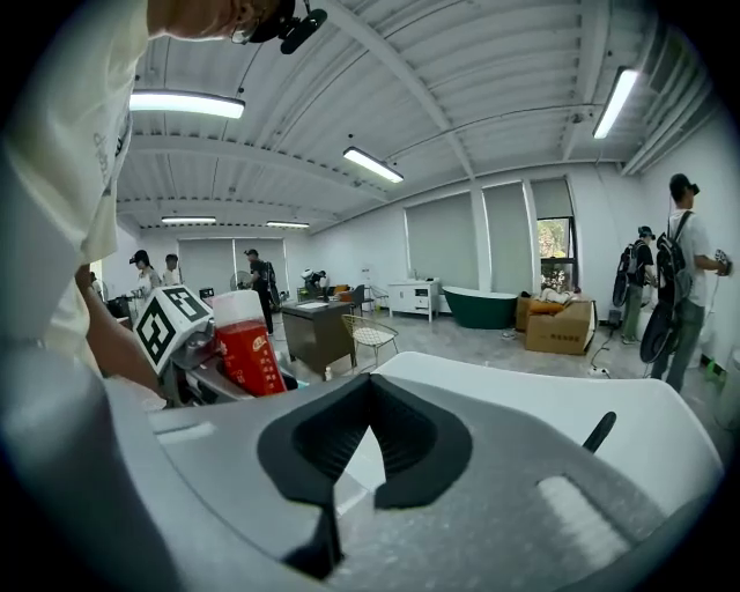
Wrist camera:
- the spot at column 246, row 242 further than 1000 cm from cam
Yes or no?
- no
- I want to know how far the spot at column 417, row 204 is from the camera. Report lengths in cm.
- Looks like 342.9 cm.
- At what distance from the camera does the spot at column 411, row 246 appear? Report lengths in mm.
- Maybe 3732 mm.
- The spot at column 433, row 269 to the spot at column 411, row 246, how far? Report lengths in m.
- Somewhere around 0.713 m.
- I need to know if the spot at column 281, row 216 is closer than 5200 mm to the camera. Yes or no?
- yes
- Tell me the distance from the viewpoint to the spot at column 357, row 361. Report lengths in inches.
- I'd say 77.5 in.
